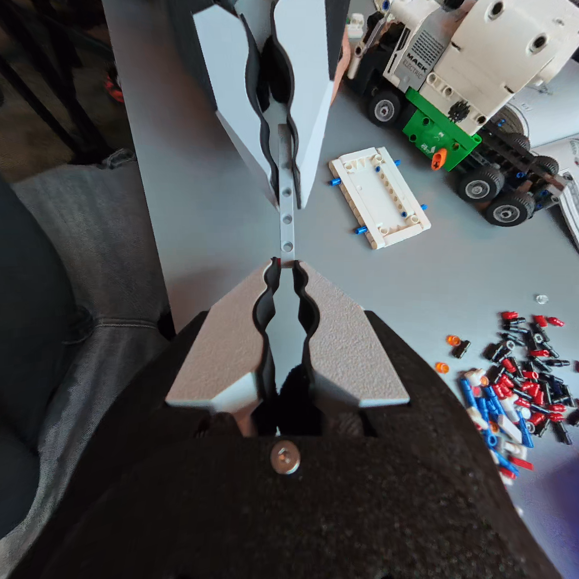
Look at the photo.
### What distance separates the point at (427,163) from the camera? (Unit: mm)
About 233 millimeters.

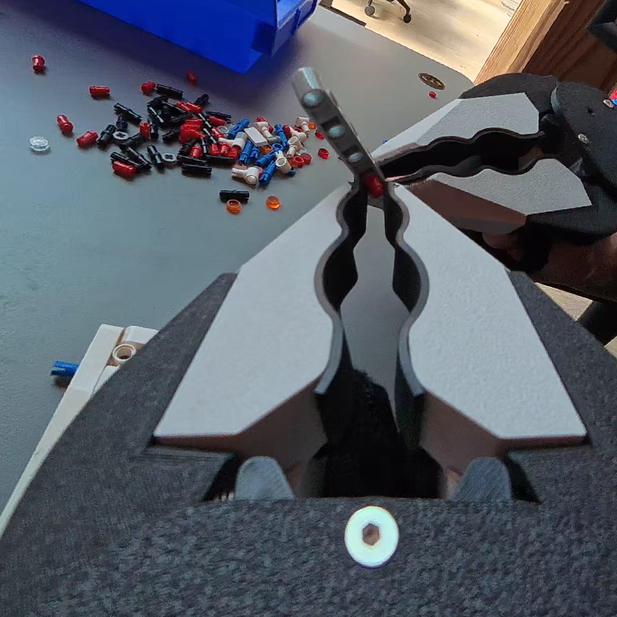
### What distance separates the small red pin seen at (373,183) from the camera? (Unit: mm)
About 130 millimeters.

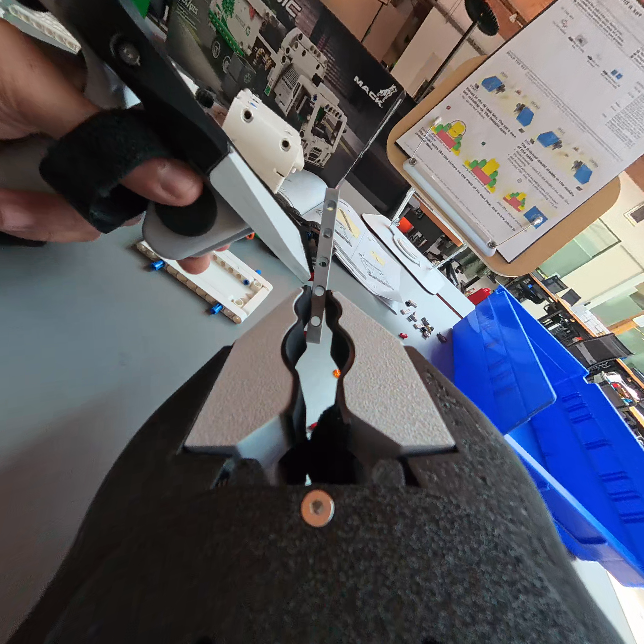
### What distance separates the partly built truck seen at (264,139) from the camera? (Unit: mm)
About 208 millimeters.

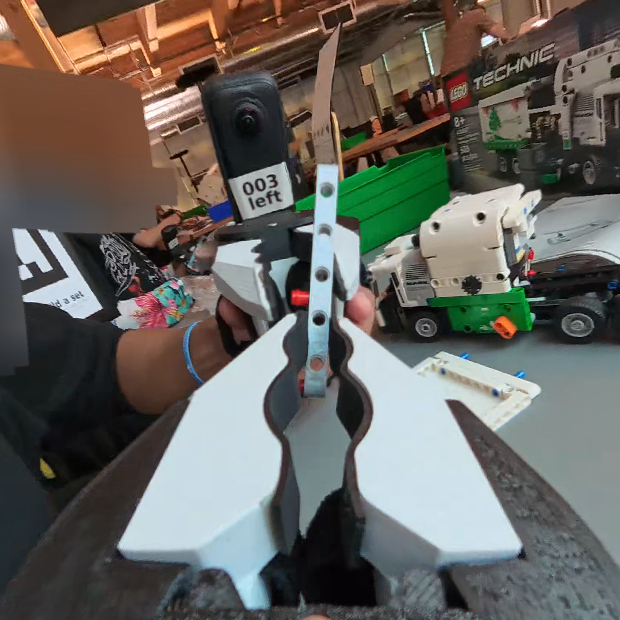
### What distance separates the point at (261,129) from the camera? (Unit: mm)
About 262 millimeters.

